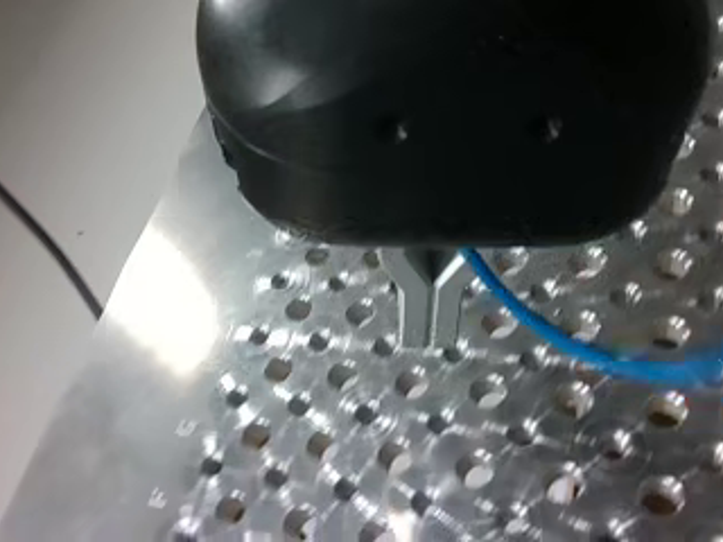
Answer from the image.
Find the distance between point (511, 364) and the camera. The depth is 17.0 centimetres.
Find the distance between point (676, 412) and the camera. The depth is 15.0 centimetres.
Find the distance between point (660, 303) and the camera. The depth is 16.6 centimetres.
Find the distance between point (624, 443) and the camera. The depth is 15.0 centimetres.
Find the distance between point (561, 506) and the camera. The depth is 14.7 centimetres.
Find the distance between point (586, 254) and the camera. The depth is 18.1 centimetres.
